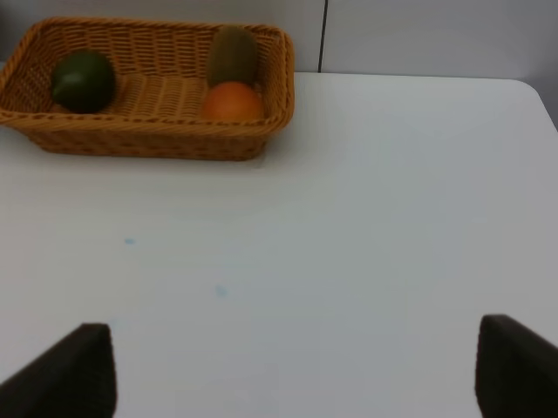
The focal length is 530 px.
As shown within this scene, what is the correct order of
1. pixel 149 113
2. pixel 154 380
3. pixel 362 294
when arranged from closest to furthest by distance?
pixel 154 380
pixel 362 294
pixel 149 113

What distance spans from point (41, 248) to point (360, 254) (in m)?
0.285

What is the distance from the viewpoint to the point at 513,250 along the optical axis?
0.501 meters

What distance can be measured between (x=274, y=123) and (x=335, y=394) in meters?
0.263

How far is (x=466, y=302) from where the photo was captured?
456 mm

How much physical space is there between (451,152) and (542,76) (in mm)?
225

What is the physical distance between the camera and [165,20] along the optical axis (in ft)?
2.131

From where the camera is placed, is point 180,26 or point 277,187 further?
point 180,26

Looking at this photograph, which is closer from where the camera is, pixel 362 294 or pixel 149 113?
pixel 362 294

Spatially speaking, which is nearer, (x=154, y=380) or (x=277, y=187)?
(x=154, y=380)

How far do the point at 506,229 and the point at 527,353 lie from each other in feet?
1.511

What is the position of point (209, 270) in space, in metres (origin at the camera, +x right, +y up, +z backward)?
(-0.062, -0.053, -0.466)

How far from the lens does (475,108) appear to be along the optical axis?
25.99 inches

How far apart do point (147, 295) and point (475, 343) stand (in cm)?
26.9

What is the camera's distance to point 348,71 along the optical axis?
70.9 centimetres

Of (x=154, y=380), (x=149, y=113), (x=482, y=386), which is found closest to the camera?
(x=482, y=386)

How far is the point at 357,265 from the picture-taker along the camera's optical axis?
1.570 feet

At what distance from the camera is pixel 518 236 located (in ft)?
1.686

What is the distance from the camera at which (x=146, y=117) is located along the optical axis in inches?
20.34

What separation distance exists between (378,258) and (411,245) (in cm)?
3.7

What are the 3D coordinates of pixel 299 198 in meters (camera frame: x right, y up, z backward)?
(0.019, 0.013, -0.535)

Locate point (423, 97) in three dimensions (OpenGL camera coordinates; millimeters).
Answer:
(179, 142, -671)

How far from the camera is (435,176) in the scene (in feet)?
1.866
